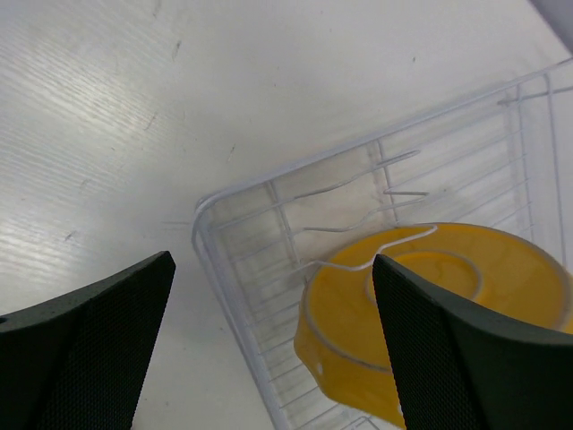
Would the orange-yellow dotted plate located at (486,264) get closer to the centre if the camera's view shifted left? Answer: No.
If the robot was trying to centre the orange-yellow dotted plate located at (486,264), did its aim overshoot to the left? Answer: Yes.
